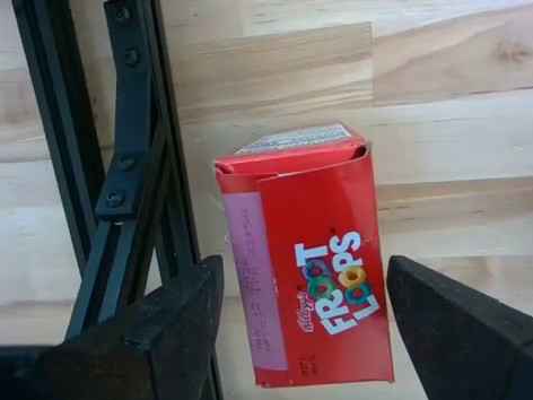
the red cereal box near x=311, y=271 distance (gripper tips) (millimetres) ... 10
